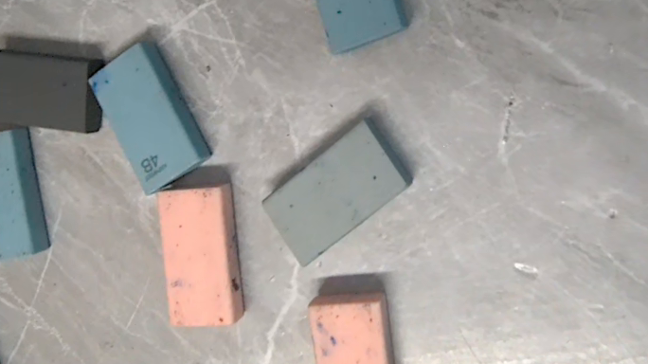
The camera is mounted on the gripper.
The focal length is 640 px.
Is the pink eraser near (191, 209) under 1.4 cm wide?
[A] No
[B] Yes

A

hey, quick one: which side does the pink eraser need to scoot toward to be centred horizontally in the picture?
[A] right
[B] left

A

